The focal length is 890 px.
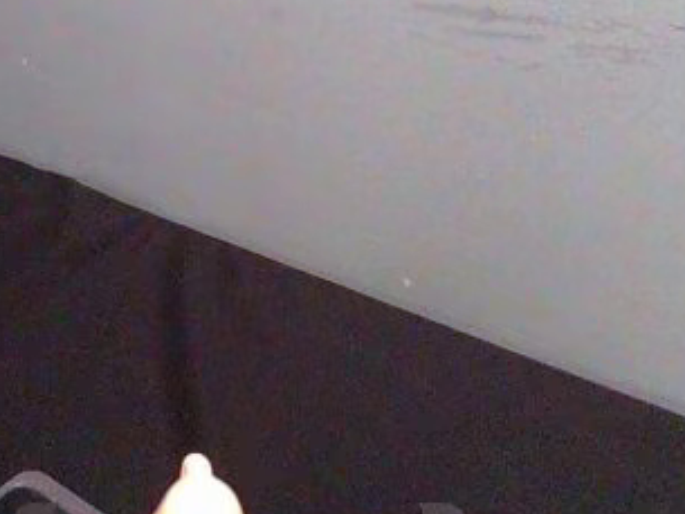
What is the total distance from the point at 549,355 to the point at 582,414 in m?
0.044

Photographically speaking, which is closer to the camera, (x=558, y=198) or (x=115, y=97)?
(x=558, y=198)

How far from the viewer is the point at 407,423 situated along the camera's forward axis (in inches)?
15.70

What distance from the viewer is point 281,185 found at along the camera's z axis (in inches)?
19.28

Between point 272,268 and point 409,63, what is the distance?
5.56 inches

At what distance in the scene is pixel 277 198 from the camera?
0.496m

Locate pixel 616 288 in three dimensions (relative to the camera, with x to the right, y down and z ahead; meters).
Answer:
(0.119, 0.014, 0.416)

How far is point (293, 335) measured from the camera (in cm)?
44.6

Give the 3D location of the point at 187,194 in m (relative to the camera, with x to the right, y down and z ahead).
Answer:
(-0.094, -0.038, 0.530)

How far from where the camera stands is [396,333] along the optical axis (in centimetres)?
45.2

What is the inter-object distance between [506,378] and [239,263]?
15.9 cm

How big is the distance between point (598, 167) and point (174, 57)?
0.766 ft

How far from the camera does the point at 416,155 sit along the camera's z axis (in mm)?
438

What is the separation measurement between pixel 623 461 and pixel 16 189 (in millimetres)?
393

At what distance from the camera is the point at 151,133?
52.4cm

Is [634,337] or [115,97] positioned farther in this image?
[115,97]

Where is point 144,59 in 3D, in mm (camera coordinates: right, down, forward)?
(-114, -115, 501)

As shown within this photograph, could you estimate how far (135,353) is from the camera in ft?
1.394

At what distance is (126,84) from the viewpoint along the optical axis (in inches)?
20.32

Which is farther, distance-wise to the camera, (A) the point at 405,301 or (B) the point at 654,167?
(A) the point at 405,301

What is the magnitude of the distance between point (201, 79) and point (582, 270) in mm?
222
